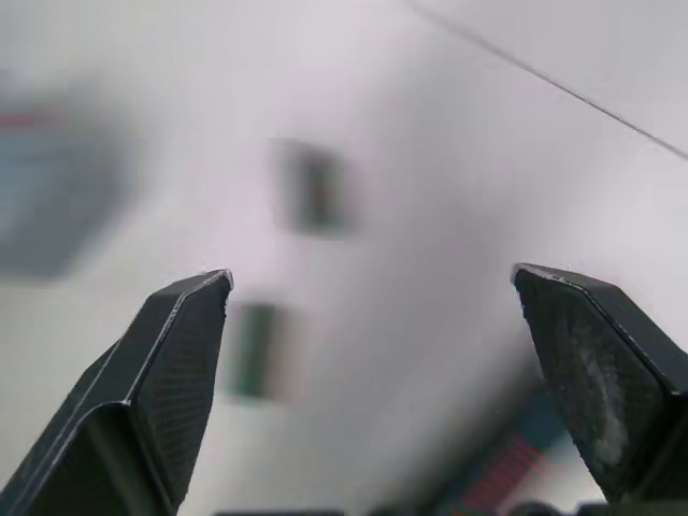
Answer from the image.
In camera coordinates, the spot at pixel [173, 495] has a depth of 3 inches.
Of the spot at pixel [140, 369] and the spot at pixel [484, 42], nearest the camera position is the spot at pixel [140, 369].
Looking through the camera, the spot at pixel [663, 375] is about 2 inches away.
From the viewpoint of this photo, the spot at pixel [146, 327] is 3 inches away.
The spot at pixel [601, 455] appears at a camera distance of 3 inches.
